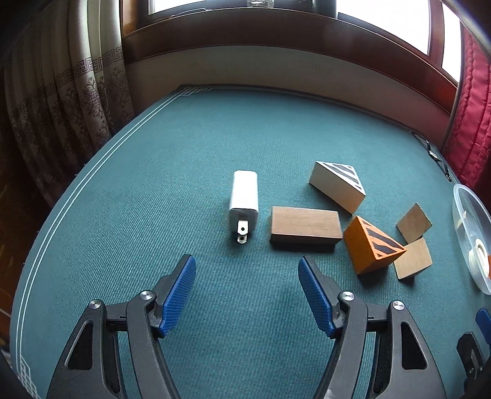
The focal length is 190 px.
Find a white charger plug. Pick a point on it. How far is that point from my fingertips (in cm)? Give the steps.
Where the fingertips would meet: at (245, 257), depth ≈ 13.1 cm
White charger plug: at (244, 203), depth ≈ 13.8 cm
Forward = object depth − fingertip depth = 13.8 − 13.1 = 0.7 cm
Right of the fingertips ≈ -0.1 cm
Down from the fingertips ≈ -3.8 cm
Distance = √(forward² + right² + down²) = √(0.7² + (-0.1)² + (-3.8)²) = 3.9 cm
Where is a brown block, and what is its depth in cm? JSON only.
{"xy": [292, 225], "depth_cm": 14.7}
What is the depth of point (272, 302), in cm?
12.2
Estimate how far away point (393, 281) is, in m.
0.124
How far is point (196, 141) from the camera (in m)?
0.248
